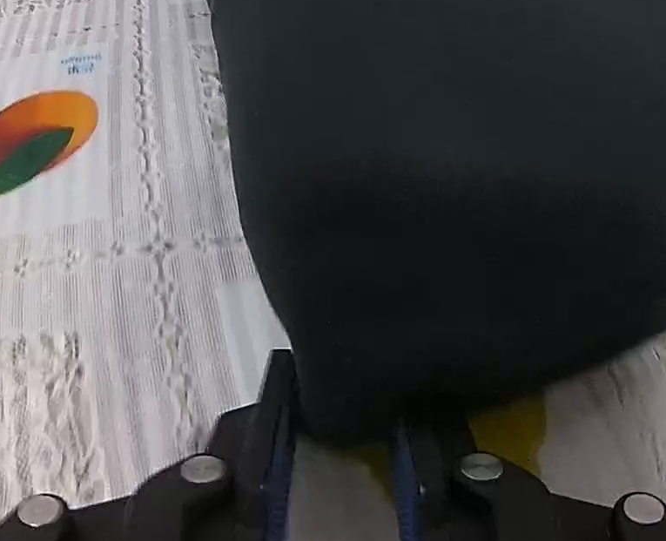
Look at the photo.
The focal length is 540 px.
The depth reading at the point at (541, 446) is 12.9 cm.
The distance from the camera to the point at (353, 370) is 10.4 cm.
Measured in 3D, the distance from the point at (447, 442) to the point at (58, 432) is 9.4 cm.
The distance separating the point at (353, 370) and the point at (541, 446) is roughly 6.3 cm.
